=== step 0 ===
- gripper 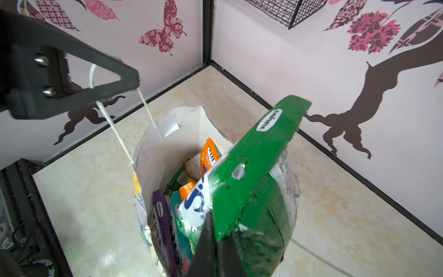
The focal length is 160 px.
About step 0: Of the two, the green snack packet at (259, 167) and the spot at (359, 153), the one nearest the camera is the green snack packet at (259, 167).
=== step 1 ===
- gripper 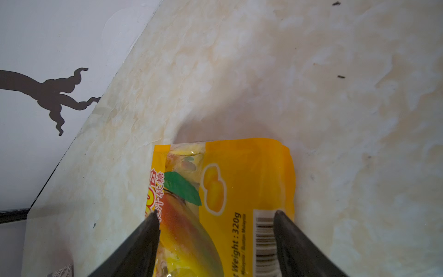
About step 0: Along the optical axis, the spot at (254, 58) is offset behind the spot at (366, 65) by 205 mm.
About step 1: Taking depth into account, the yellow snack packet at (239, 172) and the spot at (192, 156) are 48 mm apart.
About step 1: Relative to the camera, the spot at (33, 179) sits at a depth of 585 mm.
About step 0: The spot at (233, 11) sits 547 mm from the camera.
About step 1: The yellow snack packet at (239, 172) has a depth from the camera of 110 mm.
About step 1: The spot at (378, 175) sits 120 mm from the camera.
